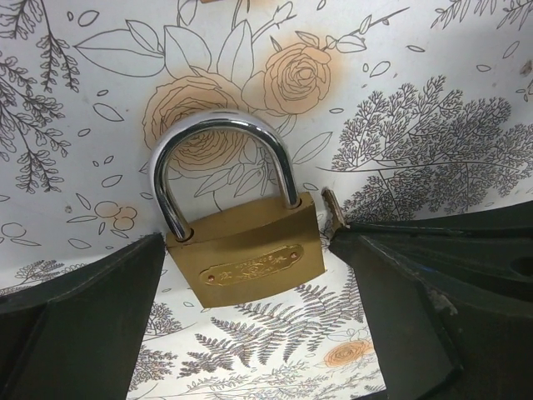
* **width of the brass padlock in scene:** 5.5 centimetres
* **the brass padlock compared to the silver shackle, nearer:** the silver shackle
